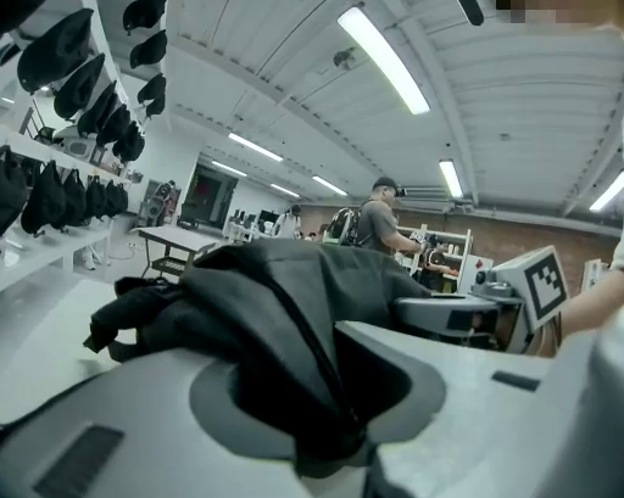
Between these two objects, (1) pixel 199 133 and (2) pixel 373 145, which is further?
(1) pixel 199 133

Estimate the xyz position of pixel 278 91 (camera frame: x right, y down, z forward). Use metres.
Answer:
(-0.497, -2.197, 2.022)

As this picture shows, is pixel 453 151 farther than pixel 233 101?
No

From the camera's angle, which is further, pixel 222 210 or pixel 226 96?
pixel 222 210

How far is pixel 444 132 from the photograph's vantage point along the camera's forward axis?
1.86m

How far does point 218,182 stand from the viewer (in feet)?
14.18

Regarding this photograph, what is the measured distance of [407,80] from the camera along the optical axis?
1.07 m

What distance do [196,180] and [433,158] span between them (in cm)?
524.9

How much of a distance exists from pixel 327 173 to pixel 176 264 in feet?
12.45

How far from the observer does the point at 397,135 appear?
91.74 inches

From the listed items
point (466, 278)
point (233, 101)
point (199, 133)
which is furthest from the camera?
point (199, 133)

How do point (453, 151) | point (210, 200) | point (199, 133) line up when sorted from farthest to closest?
point (210, 200), point (199, 133), point (453, 151)

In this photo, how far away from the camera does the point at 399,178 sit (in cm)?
371.6

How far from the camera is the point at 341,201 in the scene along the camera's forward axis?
443.2 centimetres

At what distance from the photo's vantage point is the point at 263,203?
478.9cm

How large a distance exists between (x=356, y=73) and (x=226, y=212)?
4.29 metres

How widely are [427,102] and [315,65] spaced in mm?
1308

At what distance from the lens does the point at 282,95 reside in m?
2.07

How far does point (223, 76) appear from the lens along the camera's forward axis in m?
1.82

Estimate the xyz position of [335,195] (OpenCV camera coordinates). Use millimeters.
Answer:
(611, -1384, 4548)

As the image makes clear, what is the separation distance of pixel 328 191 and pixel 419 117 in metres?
2.94

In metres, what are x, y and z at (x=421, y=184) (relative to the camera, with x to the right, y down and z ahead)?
(2.502, -1.451, 3.626)

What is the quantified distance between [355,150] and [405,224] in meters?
2.30
